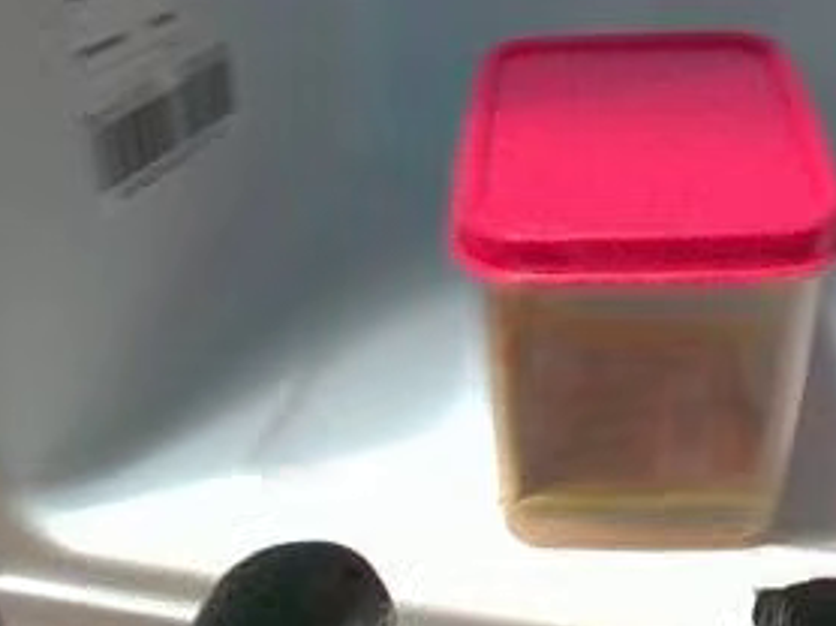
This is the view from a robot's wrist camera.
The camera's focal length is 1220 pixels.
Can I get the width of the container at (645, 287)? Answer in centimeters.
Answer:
approx. 5.0 centimeters
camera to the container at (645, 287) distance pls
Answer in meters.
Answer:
approx. 0.177 meters
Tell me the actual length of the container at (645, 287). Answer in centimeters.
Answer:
approx. 9.7 centimeters
